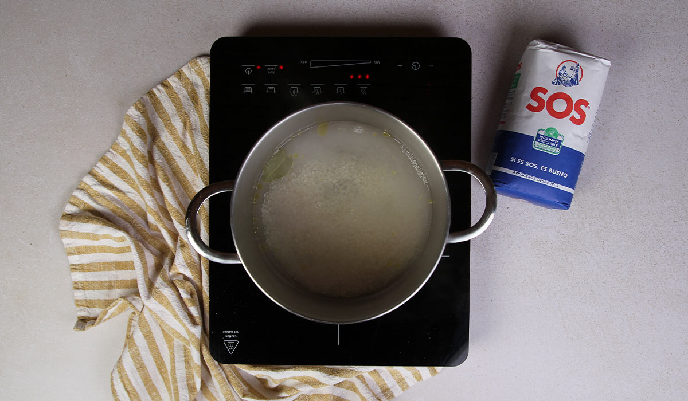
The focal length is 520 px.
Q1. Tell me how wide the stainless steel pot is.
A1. 223 mm

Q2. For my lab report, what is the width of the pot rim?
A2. 215 mm

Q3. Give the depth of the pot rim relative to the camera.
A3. 535 mm

